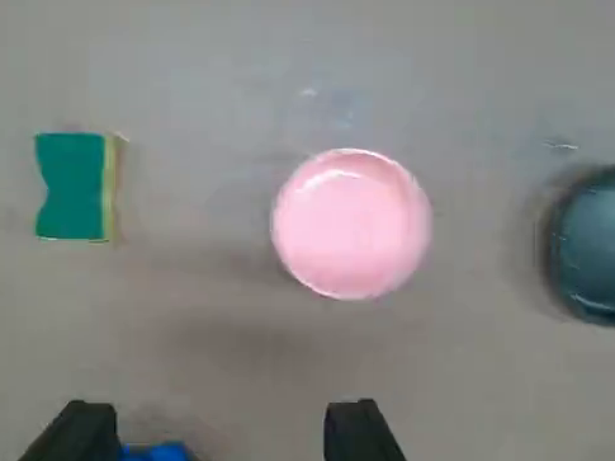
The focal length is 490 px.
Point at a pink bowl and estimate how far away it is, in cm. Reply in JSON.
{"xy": [353, 224], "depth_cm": 48.2}
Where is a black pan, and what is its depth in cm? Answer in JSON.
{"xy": [609, 244], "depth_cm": 49.9}
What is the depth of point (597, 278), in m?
0.505
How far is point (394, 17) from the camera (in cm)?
46.6
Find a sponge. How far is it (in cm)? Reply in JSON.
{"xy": [76, 186], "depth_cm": 46.6}
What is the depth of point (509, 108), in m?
0.479
